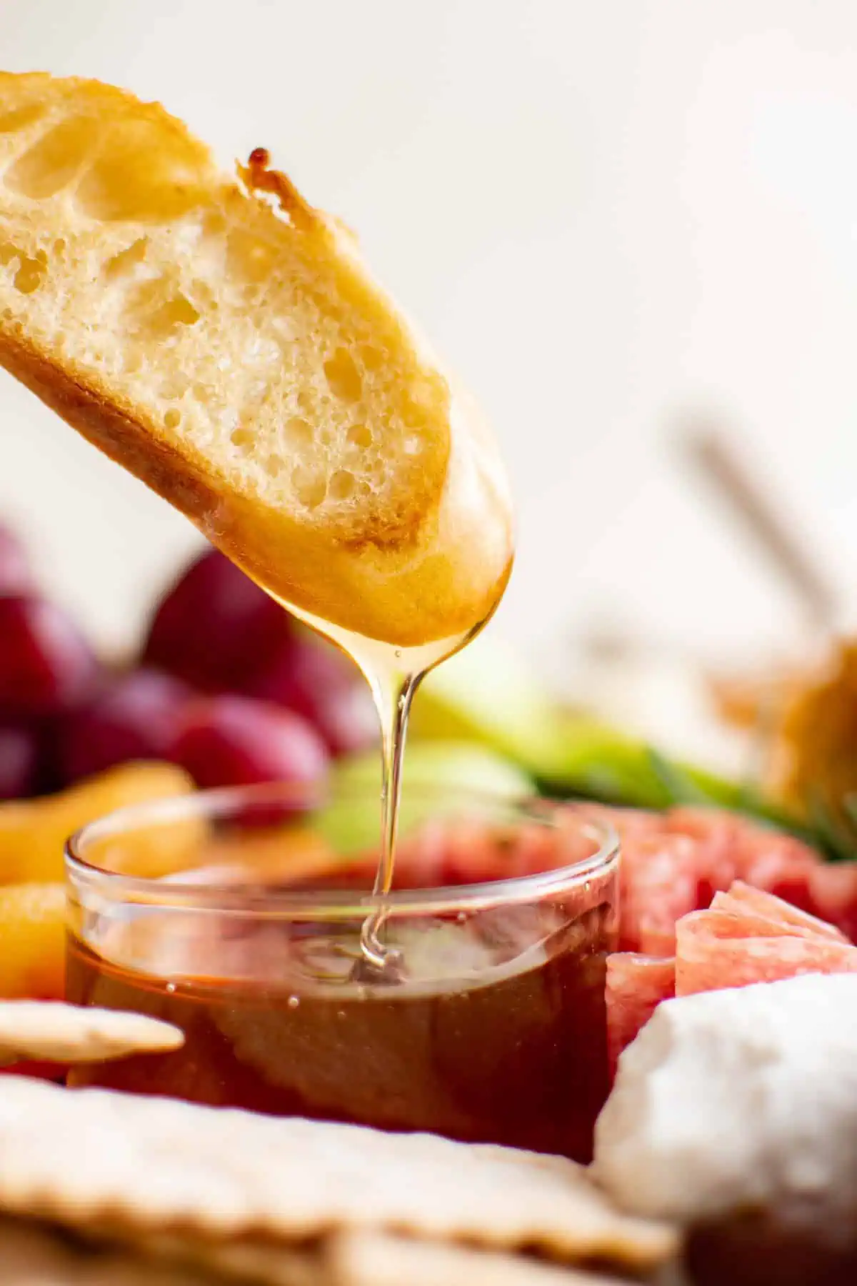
> Which is farther out, the glass bowl rim or the dark red grape at (247, 744)?
A. the glass bowl rim B. the dark red grape
B
> real length of the glass bowl rim?
A. 10 centimeters B. 6 centimeters C. 30 centimeters D. 17 centimeters
B
